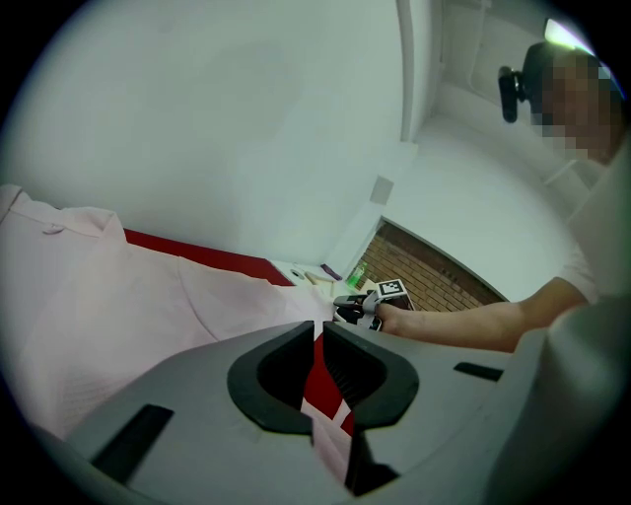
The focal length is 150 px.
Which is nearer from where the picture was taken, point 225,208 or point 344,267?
point 225,208

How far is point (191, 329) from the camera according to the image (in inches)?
4.52

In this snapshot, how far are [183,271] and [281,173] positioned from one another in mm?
355

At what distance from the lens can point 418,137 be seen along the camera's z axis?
3.834 feet

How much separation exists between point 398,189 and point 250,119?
1272mm

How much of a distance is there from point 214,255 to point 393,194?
4.324 feet

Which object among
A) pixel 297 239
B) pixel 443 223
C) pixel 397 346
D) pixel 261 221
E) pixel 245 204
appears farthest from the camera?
pixel 443 223

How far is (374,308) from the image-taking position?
29.5cm

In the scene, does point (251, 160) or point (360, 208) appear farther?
point (360, 208)

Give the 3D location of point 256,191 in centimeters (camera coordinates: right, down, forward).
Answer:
(-16.6, -15.7, 37.3)

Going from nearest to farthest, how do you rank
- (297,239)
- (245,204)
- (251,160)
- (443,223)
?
(251,160), (245,204), (297,239), (443,223)

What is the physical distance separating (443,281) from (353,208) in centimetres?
101.2

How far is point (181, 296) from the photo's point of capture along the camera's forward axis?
5.55 inches

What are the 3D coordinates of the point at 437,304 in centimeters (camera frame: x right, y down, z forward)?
(102.8, 47.3, 104.3)

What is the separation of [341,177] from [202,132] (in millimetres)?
599

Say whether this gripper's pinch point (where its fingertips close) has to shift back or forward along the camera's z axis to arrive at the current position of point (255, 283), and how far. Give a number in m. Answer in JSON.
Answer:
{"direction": "forward", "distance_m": 0.148}

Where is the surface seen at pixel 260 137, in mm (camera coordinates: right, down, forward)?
(-136, -265, 291)

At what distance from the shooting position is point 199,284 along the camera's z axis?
0.177m

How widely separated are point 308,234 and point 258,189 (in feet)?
1.229

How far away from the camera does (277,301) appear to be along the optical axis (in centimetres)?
27.3

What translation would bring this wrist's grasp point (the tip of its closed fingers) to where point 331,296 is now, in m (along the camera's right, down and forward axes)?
(0.047, 0.137, 0.477)

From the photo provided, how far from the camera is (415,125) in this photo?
981mm

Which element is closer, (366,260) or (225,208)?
(225,208)

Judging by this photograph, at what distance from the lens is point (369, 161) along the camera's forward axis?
0.815 m

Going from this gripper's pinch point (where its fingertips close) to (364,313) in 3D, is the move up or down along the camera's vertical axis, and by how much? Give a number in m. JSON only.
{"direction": "down", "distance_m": 0.090}

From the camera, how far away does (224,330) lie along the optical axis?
0.144 metres

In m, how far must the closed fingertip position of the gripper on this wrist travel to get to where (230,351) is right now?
0.073
